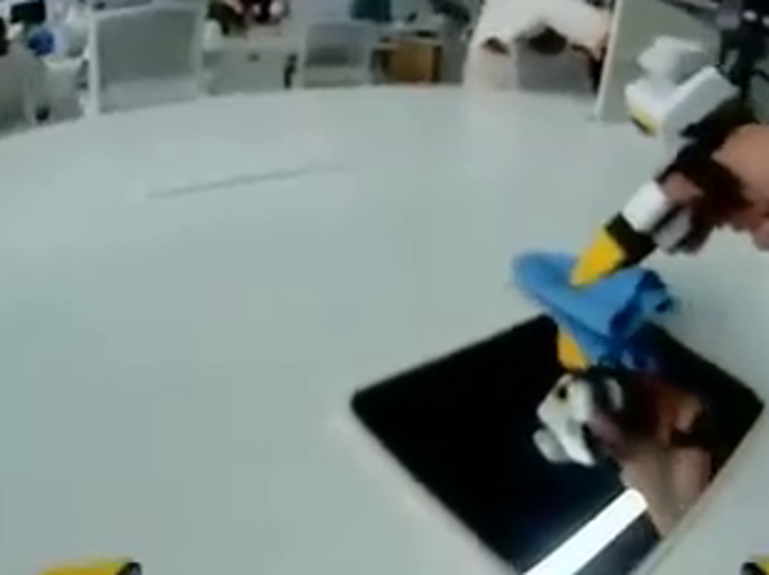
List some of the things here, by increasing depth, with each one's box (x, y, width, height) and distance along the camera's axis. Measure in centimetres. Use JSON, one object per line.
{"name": "white chair", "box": [90, 5, 114, 107], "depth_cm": 152.7}
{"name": "white chair", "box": [513, 45, 79, 52], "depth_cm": 163.1}
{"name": "white chair", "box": [294, 22, 82, 68], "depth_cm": 285.0}

